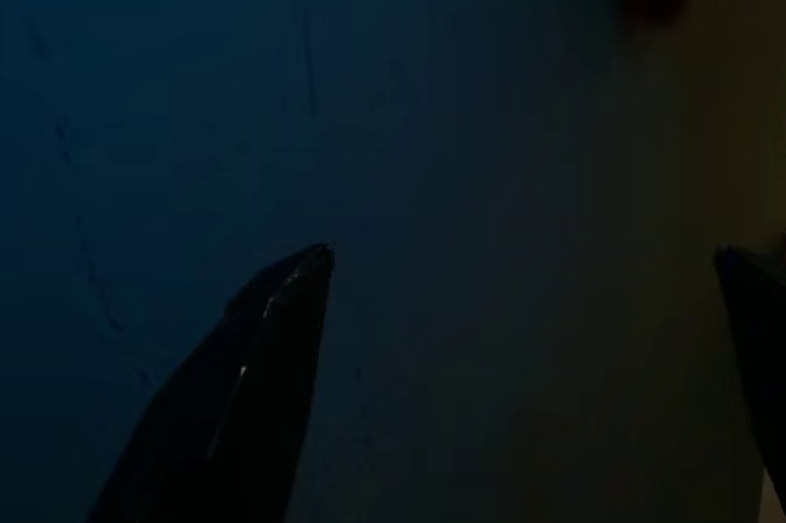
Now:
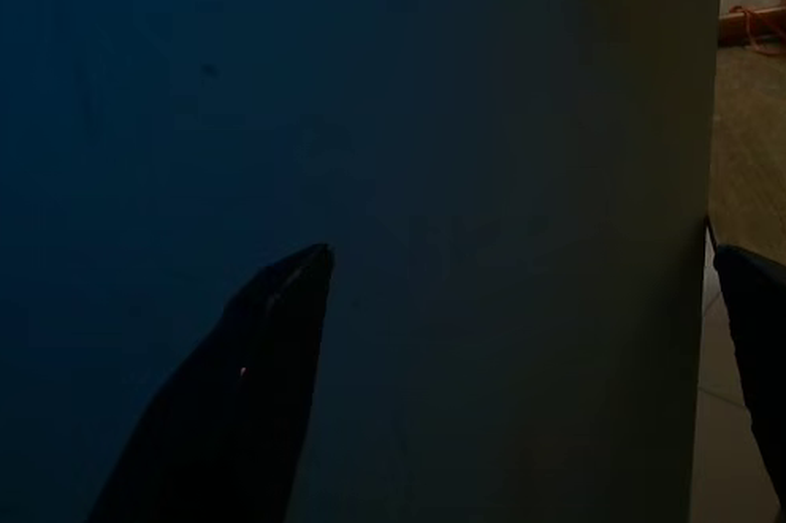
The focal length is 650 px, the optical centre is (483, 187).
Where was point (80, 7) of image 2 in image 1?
[313, 11]
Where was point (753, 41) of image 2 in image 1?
out of view
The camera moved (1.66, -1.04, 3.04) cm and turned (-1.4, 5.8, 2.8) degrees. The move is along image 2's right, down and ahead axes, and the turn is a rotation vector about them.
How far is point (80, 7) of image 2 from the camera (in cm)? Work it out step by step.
Match in image 1: (313, 11)
Lens distortion: small
With the camera's turn undone = (313, 11) rotated by (1.4, -5.8, -2.8) degrees = (230, -2)
Parallax in x = 230 − 80 = 150 px
Pixels from centre = 230 − 483 = -253 px
Depth = (focal length × move right − pixels from centre × move ahead) / parallax = (650 × 1.66 − (-253) × 3.04) / 150 = (1079 − (-769.12)) / 150 = 1848.12 / 150 = 12.3 cm
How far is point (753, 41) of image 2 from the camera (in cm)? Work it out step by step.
Match in image 1: out of view, so can't triangulate
Estimated depth ≈ 64.7 cm
